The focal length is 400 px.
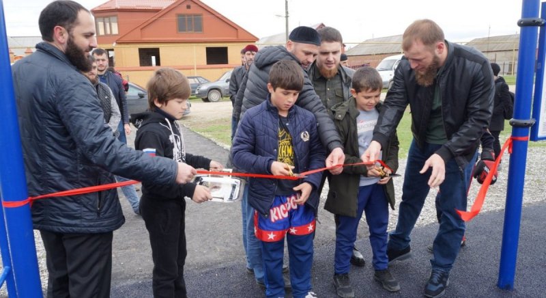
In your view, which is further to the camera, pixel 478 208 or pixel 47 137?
pixel 478 208

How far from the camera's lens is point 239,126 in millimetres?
2967

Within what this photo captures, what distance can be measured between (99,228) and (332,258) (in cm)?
235

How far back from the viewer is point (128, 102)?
1467cm

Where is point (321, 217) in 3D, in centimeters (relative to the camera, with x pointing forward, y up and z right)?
(495, -85, 60)

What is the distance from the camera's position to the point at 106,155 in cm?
211

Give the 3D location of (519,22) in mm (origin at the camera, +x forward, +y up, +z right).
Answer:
(3000, 945, 1852)

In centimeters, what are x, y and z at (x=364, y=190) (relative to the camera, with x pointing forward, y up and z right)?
(335, -35, 76)

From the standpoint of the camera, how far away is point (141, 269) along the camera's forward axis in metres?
3.73

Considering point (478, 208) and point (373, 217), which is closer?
point (478, 208)

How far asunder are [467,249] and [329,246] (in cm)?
140

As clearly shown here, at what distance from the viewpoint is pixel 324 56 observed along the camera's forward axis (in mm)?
3607

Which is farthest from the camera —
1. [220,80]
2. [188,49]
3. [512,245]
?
[188,49]

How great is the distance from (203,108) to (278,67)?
16532 millimetres

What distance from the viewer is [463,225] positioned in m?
3.28

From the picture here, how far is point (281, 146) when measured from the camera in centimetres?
296

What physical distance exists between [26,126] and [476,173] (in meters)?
3.43

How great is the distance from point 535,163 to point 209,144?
6993 mm

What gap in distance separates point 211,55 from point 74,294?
36.9m

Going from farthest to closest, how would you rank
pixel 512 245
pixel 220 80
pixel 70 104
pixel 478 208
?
pixel 220 80
pixel 512 245
pixel 478 208
pixel 70 104

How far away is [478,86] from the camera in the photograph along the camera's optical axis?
2975mm

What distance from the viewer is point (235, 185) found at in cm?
299

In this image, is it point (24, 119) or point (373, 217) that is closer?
point (24, 119)
